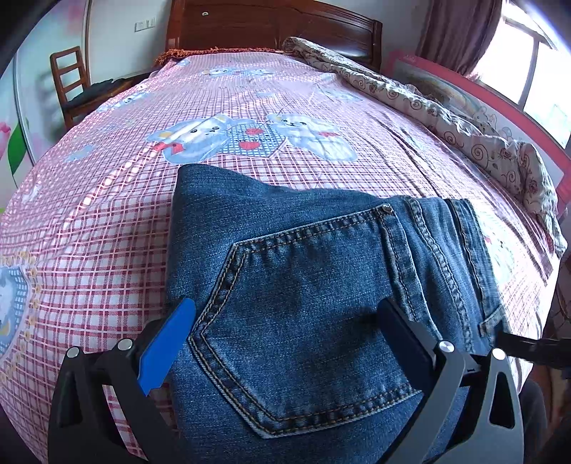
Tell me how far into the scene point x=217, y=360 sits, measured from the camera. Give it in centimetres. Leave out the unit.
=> 9.0
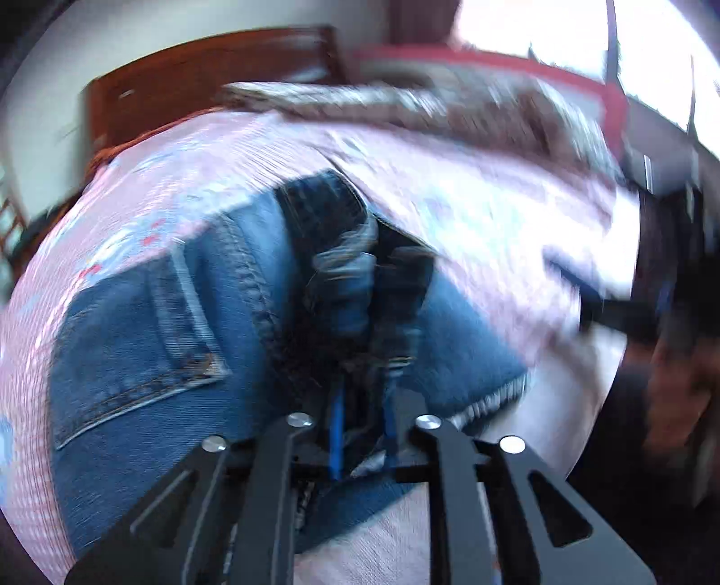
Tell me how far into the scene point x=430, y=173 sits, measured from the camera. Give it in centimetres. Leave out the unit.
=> 37.6
